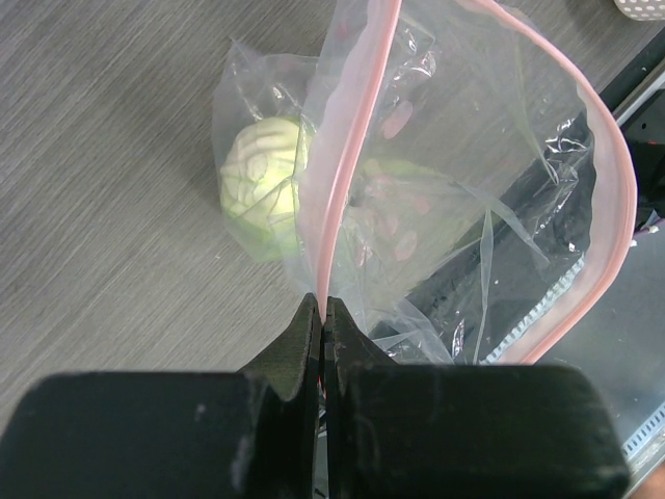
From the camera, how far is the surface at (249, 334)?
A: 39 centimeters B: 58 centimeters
A
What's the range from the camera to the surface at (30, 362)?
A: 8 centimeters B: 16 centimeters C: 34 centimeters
C
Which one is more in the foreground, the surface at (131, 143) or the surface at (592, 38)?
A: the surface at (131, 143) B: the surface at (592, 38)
A
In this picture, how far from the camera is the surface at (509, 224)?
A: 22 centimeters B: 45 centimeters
B
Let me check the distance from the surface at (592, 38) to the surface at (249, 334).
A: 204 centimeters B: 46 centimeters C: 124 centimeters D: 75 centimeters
B
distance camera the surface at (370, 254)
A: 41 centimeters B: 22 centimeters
A
